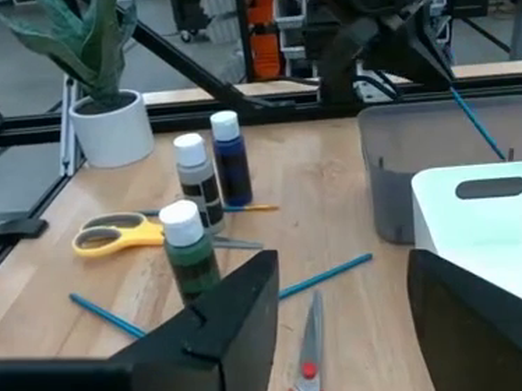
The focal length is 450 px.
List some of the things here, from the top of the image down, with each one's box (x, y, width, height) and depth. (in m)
white plastic bin: [205, 13, 35, 32], 2.821 m
dark blue paint bottle: [211, 110, 42, 97], 0.461 m
green paint bottle: [159, 200, 62, 104], 0.314 m
yellow scissors: [73, 212, 191, 45], 0.443 m

